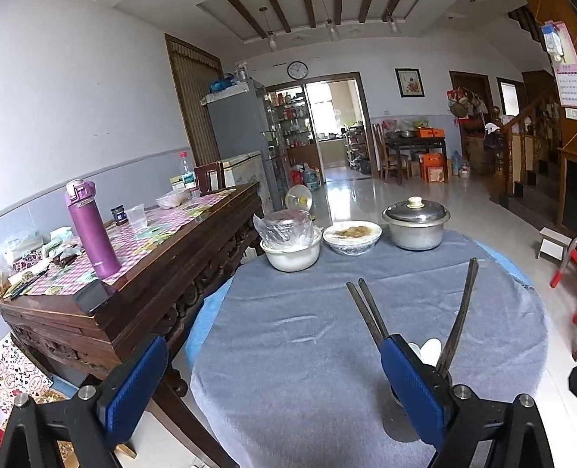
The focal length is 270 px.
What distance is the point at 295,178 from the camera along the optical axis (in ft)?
14.958

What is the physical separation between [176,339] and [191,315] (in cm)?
8.4

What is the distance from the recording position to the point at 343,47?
12.777 ft

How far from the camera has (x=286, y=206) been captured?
302.6 cm

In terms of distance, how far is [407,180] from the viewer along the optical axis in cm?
414.4

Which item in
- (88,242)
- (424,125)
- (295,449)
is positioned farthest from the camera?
(424,125)

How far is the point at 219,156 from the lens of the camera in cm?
319.9

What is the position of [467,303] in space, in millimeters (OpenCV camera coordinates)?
(204, 71, 241)

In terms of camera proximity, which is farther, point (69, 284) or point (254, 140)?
point (254, 140)

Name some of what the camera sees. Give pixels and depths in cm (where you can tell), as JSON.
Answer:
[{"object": "lidded metal pot", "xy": [415, 222], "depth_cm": 70.2}, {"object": "dark wooden sideboard", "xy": [135, 285], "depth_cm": 44.1}, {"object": "chopsticks", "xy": [367, 310], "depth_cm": 27.7}, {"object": "purple flask", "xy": [92, 229], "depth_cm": 43.9}, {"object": "cup", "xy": [396, 419]}, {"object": "plastic-covered white bowl", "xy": [290, 244], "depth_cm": 72.9}]

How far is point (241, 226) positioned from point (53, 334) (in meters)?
0.751

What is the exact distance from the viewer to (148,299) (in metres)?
0.475

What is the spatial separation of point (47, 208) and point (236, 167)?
4.707 ft

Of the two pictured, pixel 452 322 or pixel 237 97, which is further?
pixel 237 97

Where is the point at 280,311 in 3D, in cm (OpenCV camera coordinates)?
(-1.7, 18.1, 60.3)

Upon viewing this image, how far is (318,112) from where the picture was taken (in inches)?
185.04

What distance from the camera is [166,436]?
31.71 inches

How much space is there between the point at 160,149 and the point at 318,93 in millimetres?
3532
